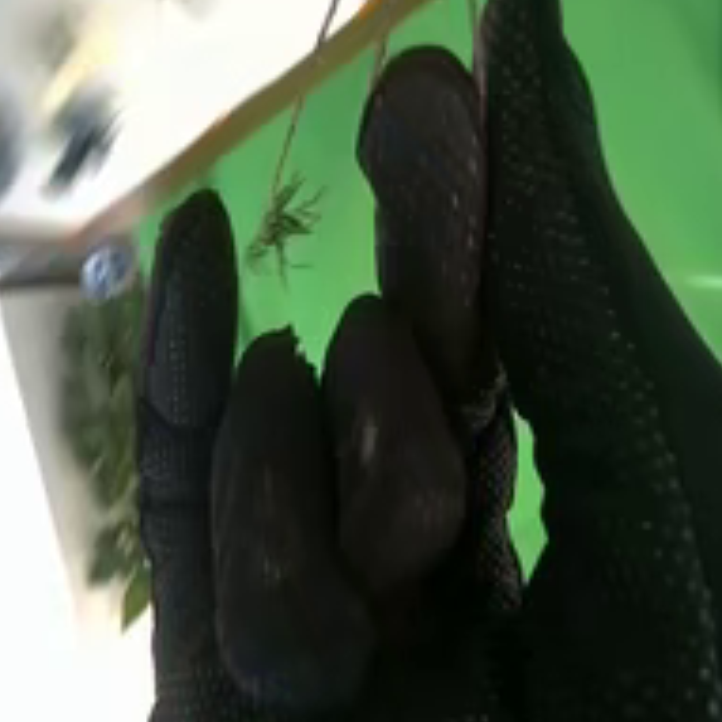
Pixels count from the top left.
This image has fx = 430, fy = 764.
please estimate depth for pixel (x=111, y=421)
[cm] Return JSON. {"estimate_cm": 271}
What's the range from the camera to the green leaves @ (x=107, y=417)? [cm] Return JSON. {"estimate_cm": 270}
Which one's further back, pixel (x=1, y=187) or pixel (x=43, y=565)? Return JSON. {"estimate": "pixel (x=43, y=565)"}
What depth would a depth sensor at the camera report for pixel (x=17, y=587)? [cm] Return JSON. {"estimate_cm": 242}
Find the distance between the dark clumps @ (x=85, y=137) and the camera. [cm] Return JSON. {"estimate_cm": 27}
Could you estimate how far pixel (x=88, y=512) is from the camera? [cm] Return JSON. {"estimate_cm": 267}
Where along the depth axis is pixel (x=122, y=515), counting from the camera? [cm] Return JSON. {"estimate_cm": 281}
